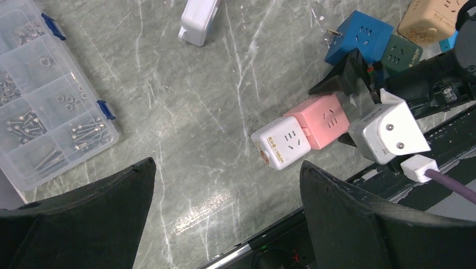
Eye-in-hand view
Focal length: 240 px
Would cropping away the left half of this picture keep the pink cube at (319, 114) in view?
yes
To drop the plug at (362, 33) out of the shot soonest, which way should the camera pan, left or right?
left
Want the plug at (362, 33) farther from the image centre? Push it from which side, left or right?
left
